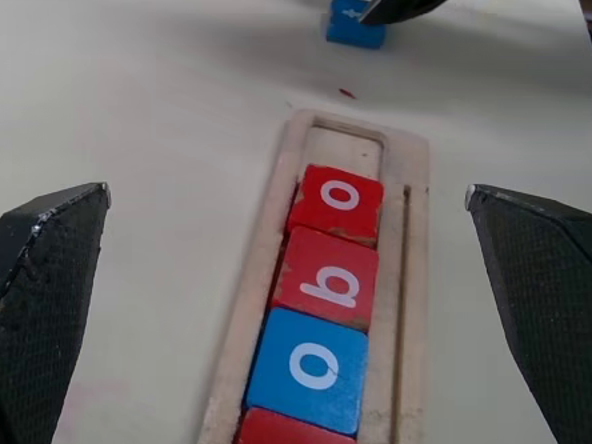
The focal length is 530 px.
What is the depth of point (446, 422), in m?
0.146
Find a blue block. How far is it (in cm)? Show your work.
Position in the image: (308, 376)
Edges: (258, 355), (362, 385)
Span in the image = sqrt((362 - 258)^2 + (385 - 355)^2) = 108 px
True span ≈ 2.9 cm
Depth = focal length * true span / span in the image = 530 * 2.9 / 108 = 14.2 cm
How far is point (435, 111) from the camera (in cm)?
23.9
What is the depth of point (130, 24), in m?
0.264
